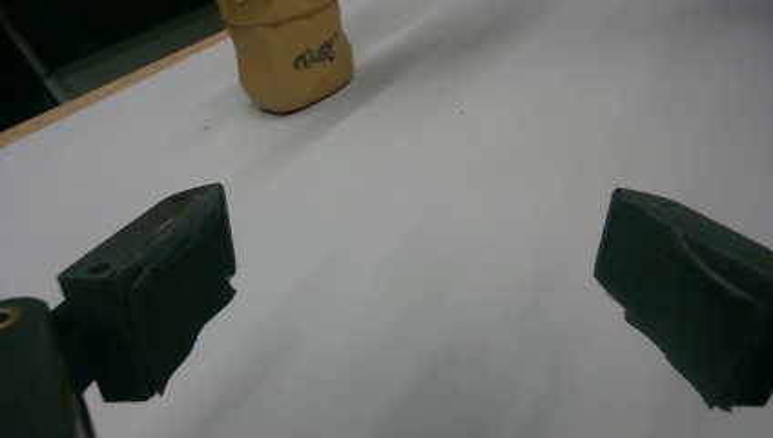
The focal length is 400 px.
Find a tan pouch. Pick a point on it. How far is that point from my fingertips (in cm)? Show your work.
Where the fingertips would meet: at (422, 241), depth ≈ 11.2 cm
Tan pouch: at (290, 42), depth ≈ 24.8 cm
Forward = object depth - fingertip depth = 24.8 - 11.2 = 13.6 cm
Right of the fingertips ≈ -7.0 cm
Down from the fingertips ≈ -11.7 cm
Distance = sqrt(forward^2 + right^2 + down^2) = sqrt(13.6^2 + (-7.0)^2 + (-11.7)^2) = 19.3 cm
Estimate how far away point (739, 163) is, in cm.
18.3
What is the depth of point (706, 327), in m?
0.066
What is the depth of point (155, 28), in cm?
152.0
